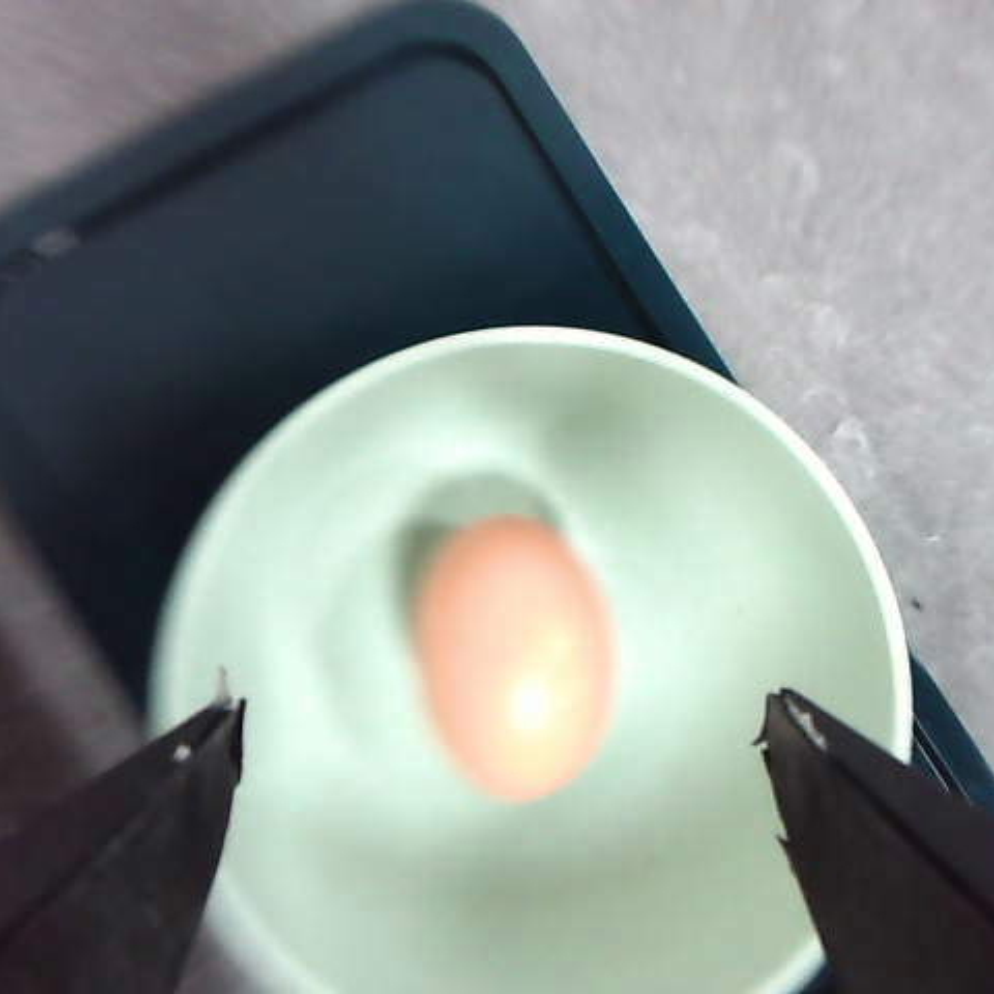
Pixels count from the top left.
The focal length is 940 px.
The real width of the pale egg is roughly 0.044 m.
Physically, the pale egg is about 0.063 m in length.
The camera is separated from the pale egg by 0.202 m.
